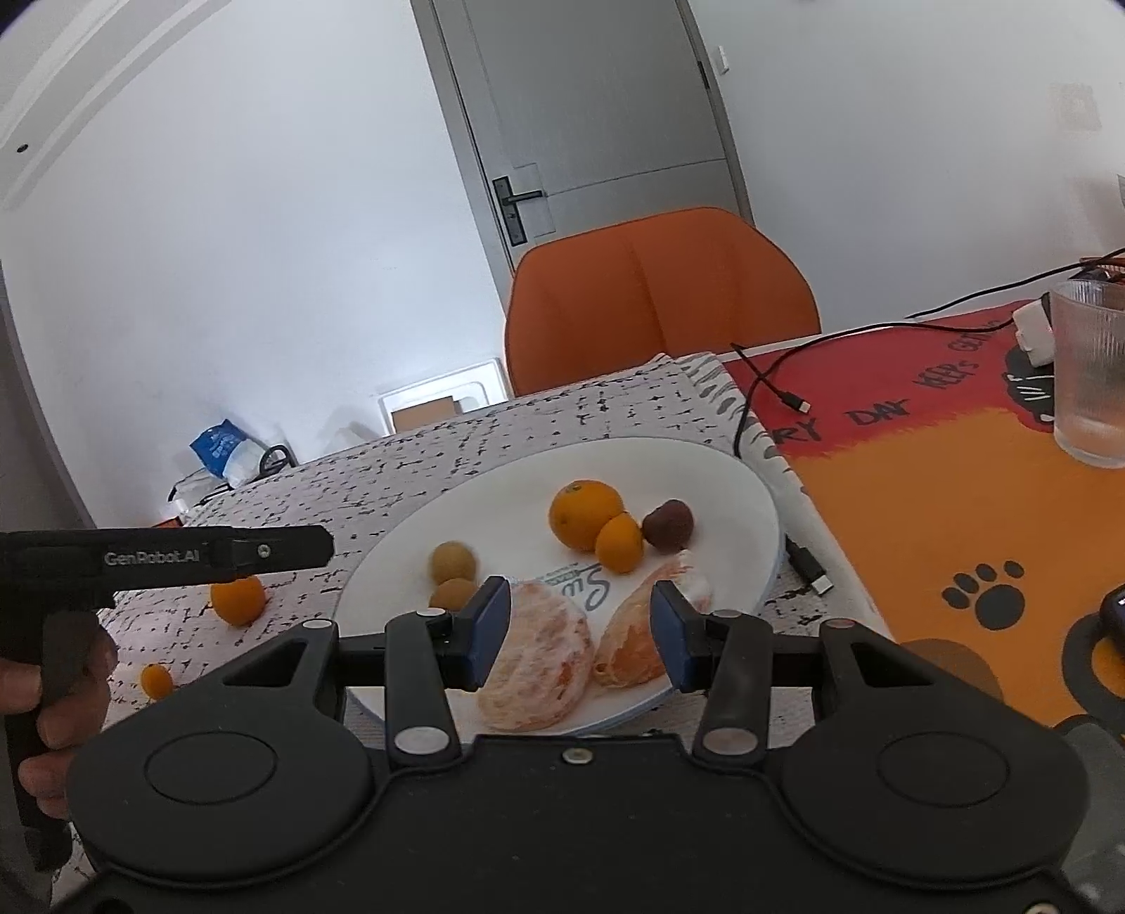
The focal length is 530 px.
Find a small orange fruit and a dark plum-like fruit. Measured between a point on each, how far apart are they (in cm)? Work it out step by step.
Small orange fruit: pixel (619, 543), depth ≈ 24.1 cm
Dark plum-like fruit: pixel (669, 524), depth ≈ 24.1 cm
Gap across the image ≈ 2.5 cm
Depth gap = 24.1 − 24.1 = 0.0 cm
Straight-line distance = √(gap across the image² + depth gap²) = √(2.5² + 0.0²) = 2.5 cm
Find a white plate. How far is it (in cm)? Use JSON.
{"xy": [746, 486], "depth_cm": 22.8}
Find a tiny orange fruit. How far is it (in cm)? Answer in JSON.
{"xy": [157, 680], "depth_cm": 23.3}
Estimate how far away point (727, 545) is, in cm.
21.8
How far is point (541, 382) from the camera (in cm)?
72.5
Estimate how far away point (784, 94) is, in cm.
97.8
